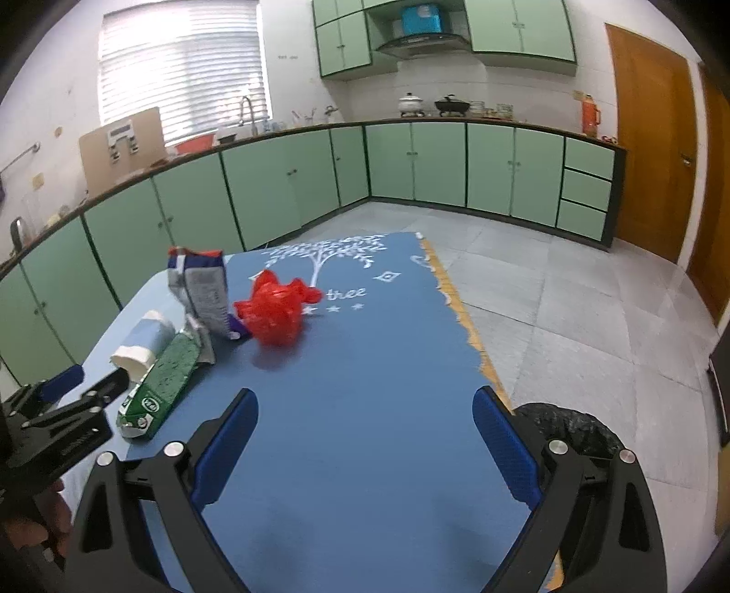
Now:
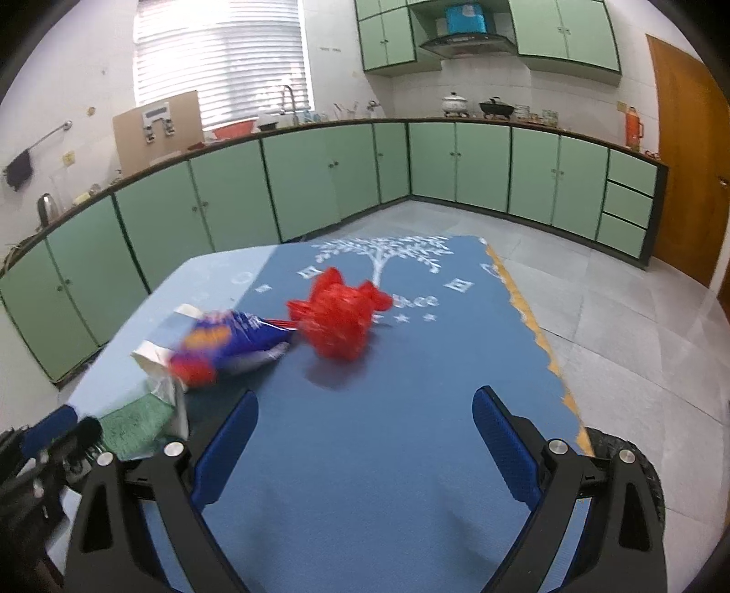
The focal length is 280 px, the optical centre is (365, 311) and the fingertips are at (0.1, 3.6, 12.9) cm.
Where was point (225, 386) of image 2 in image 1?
[191, 379]
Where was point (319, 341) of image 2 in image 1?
[257, 332]
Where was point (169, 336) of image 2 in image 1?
[140, 339]
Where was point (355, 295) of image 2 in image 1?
[283, 290]
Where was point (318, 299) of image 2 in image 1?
[255, 297]
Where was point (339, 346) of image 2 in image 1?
[273, 335]
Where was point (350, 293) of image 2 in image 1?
[279, 288]
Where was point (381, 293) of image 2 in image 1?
[309, 288]
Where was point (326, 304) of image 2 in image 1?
[260, 300]
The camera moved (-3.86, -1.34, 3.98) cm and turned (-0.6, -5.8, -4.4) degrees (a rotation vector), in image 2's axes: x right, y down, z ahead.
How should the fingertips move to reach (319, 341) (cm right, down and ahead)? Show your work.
Match in image 1: (257, 332)
Lens distortion: too large to triangulate
Depth by eye ≈ 20.4 cm
Right of the camera = (x − centre x) × depth / focal length = (319 − 365) × 20.4 / 280 = -3.4 cm
Down from the camera = (y − centre y) × depth / focal length = (341 − 311) × 20.4 / 280 = 2.2 cm
Offset = (right, down, depth) − fingertips = (-3.4, 2.2, 20.4) − (0.1, 3.6, 12.9) = (-3.5, -1.4, 7.5) cm
Would the fingertips close on that exact spot? no
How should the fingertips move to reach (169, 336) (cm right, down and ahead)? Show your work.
Match in image 1: (140, 339)
Lens distortion: too large to triangulate
Depth by eye ≈ 21.2 cm
Right of the camera ≈ -18.1 cm
Down from the camera ≈ 2.3 cm
Offset = (right, down, depth) − fingertips = (-18.1, 2.3, 21.2) − (0.1, 3.6, 12.9) = (-18.2, -1.3, 8.3) cm
Would the fingertips close on that exact spot? no
